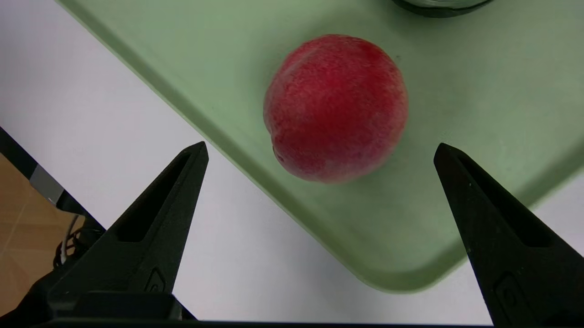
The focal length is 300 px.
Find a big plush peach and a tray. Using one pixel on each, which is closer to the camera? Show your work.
Big plush peach: at (335, 101), depth ≈ 11.8 cm
Tray: at (489, 62), depth ≈ 16.1 cm
Comparison: 11.8 < 16.1
Closer to the camera: big plush peach
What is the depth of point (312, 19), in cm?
18.1
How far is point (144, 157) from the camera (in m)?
0.23
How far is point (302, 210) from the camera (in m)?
0.21
